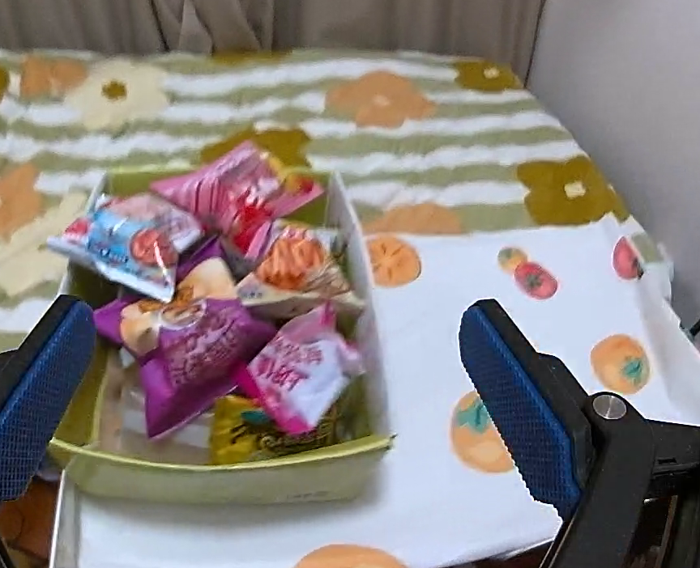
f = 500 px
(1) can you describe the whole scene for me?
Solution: an open green and white box full of colorful snack packets sits on a white cloth printed with fruit. behind it is a green and white striped cover with big flowers, and there are curtains at the back. two blue-padded gripper fingers reach in from the left and right edges.
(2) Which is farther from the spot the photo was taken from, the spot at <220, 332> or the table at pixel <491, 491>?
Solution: table at pixel <491, 491>
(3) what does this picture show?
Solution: a gripper's view of a box of small wrapped snacks sitting on patterned cloths.
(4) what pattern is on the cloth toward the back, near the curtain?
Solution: it has wavy green and white stripes with large flowers on top.
